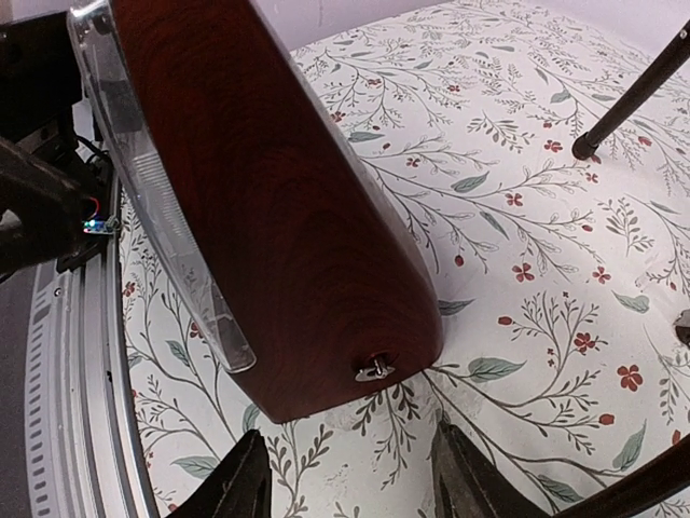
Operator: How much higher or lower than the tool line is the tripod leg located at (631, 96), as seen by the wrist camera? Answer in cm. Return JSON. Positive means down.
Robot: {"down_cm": -10.6}
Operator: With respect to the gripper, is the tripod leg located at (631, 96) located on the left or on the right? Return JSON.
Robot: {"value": "right"}
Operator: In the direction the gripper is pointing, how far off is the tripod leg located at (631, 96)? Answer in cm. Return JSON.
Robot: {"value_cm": 12.8}
